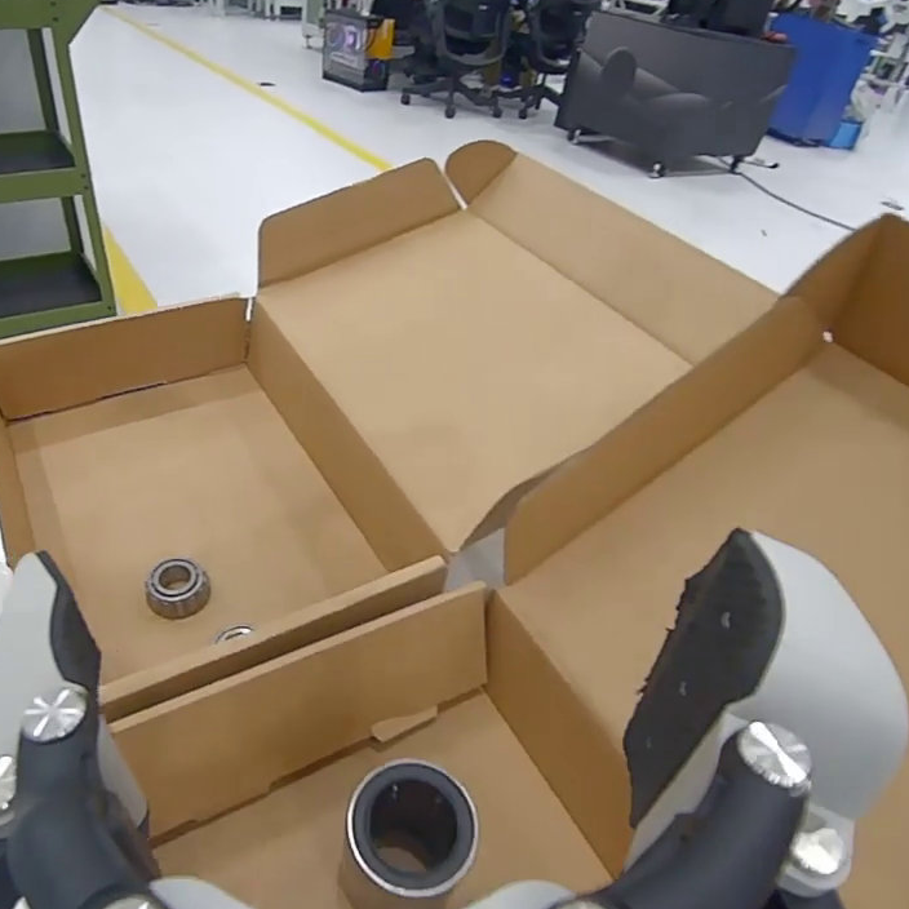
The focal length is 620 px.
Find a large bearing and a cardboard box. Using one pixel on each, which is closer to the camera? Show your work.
Large bearing: at (413, 830), depth ≈ 26.0 cm
Cardboard box: at (425, 351), depth ≈ 43.1 cm
Comparison: 26.0 < 43.1
Closer to the camera: large bearing
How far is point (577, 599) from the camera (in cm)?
29.5
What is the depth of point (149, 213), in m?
2.204
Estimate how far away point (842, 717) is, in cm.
7.3
